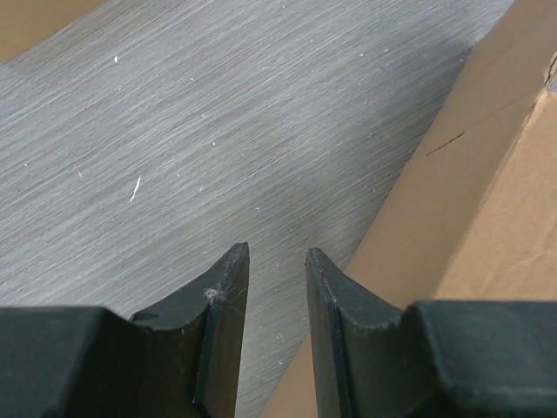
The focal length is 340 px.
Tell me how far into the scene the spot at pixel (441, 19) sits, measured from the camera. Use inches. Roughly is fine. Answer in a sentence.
In this image, the depth of the spot at pixel (441, 19) is roughly 12 in.
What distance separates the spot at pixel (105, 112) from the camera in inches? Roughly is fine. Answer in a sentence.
From where the picture was taken, the spot at pixel (105, 112) is about 12 in away.
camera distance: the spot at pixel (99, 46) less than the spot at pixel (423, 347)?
no
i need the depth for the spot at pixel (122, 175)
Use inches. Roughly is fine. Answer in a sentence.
From the look of it, the spot at pixel (122, 175) is 12 in from the camera.
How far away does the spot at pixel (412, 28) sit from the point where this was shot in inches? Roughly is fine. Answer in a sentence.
From the look of it, the spot at pixel (412, 28) is 12 in from the camera.
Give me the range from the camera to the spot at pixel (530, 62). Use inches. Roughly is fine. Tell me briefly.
The depth of the spot at pixel (530, 62) is 5 in.
